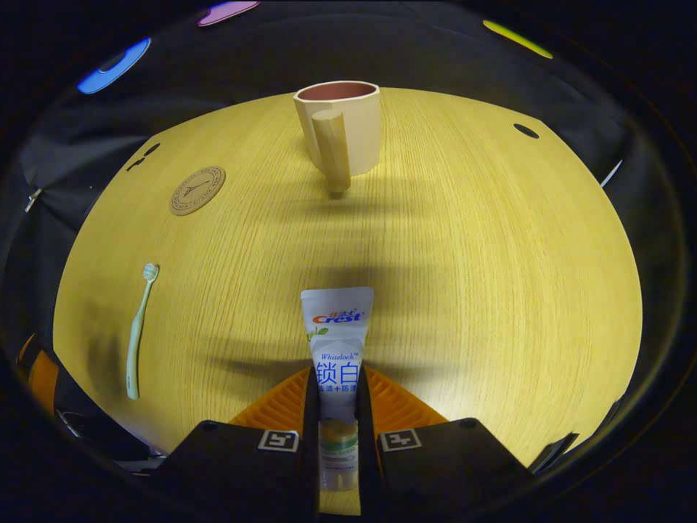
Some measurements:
* **lens-to-spot at pixel 332,367 distance (cm):** 12.4
* **nearer to lens (the spot at pixel 307,350 / the spot at pixel 321,252):** spot at pixel 307,350
* **the spot at pixel 267,418–the spot at pixel 249,106 distance (cm):** 58.4
